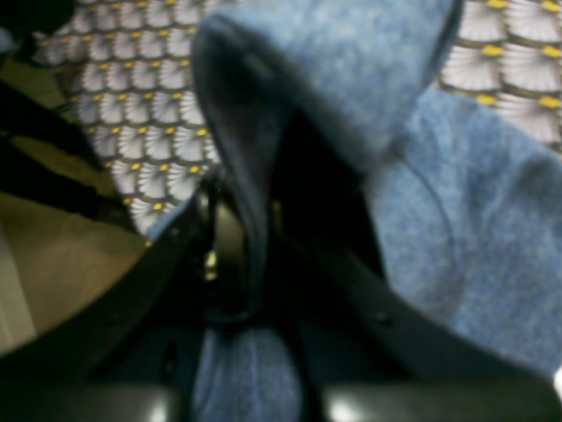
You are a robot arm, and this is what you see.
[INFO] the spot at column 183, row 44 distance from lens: 25cm.
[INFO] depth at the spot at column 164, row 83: 24cm.
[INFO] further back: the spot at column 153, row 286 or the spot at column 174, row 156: The spot at column 174, row 156.
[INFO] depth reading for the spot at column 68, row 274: 117cm.
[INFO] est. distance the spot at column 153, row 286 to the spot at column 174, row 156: 18cm.
